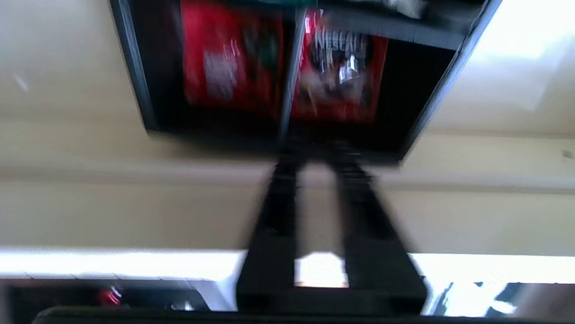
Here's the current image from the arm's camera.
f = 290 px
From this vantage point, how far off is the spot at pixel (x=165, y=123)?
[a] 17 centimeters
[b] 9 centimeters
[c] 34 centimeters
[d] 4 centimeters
[a] 17 centimeters
